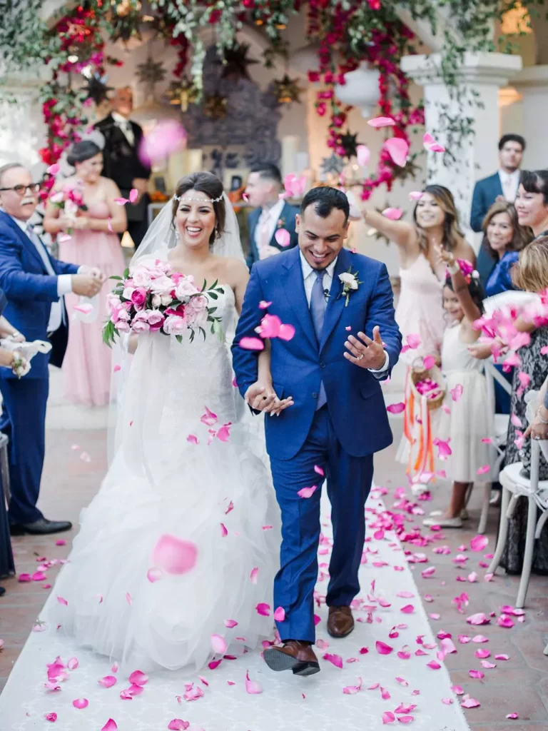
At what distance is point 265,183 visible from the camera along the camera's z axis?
7465mm

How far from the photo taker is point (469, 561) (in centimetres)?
519

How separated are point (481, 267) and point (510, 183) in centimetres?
121

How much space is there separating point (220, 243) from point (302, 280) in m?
0.88

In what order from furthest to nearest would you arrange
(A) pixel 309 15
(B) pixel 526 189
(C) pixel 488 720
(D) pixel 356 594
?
(A) pixel 309 15, (B) pixel 526 189, (D) pixel 356 594, (C) pixel 488 720

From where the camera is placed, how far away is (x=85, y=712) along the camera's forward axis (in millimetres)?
3660

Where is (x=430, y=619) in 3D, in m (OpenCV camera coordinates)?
(0.67, 1.09, 4.48)

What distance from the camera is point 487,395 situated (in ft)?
18.4

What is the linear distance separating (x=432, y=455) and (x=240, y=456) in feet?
6.20

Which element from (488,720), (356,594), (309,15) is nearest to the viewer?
(488,720)

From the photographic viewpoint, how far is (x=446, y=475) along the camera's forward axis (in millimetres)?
5688

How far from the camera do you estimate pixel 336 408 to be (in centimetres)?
390

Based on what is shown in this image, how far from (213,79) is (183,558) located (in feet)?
26.5

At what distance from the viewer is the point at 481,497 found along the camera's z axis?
6.32 metres

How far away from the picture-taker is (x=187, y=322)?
4.10 metres

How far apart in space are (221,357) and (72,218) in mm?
4097

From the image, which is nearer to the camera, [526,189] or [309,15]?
[526,189]

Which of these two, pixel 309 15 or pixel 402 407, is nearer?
pixel 402 407

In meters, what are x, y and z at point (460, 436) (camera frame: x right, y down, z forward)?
(0.99, 0.38, 5.59)

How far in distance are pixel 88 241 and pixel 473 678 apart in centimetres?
553

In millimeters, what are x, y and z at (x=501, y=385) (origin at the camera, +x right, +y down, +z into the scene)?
(1296, 116, 5973)

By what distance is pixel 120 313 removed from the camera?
404 centimetres

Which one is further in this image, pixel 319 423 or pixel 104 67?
pixel 104 67
